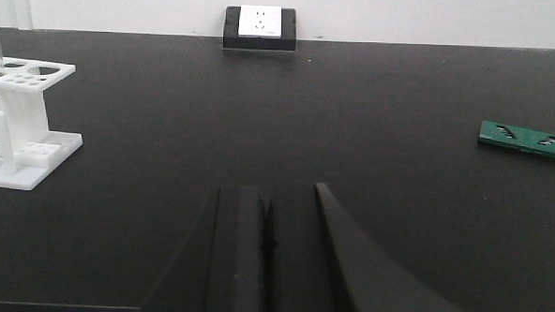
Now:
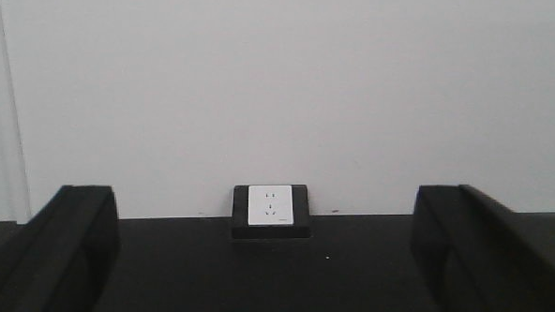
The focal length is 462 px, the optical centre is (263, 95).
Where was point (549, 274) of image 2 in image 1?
on the gripper
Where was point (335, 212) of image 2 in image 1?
[319, 38]
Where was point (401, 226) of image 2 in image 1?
[379, 49]
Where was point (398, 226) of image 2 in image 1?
[377, 49]
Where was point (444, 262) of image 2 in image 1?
on the gripper
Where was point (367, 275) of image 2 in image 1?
[345, 72]
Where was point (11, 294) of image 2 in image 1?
on the gripper
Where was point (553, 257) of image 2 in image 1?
on the gripper
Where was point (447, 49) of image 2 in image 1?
out of view
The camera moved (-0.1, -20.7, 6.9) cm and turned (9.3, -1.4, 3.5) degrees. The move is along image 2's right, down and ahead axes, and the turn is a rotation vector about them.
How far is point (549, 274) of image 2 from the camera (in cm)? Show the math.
In image 1: it moves with the camera, so can't triangulate
Depth by eye: about 7.8 cm
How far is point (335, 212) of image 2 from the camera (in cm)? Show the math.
In image 1: (319, 38)
Lens distortion: small
With the camera's turn undone = (319, 38) rotated by (-9.3, 1.4, -3.5) degrees = (329, 110)
Shift in y = 110 - 212 = -102 px
Pixels from centre = 110 - 95 = 15 px
Depth = (focal length * move down - pixels from centre * move ahead) / shift = (462 * (-20.7) - 15 * 6.9) / (-102) = (-9563.4 - 103.5) / (-102) = -9666.9 / (-102) = 94.8 cm
